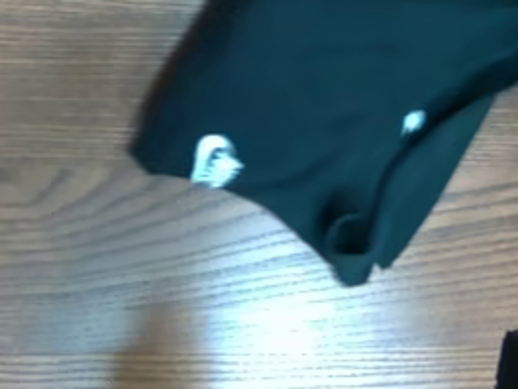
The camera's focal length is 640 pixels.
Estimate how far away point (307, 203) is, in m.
0.38
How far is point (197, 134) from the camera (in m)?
0.36
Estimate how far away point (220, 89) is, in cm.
36.2
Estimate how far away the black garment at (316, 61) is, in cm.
37.9
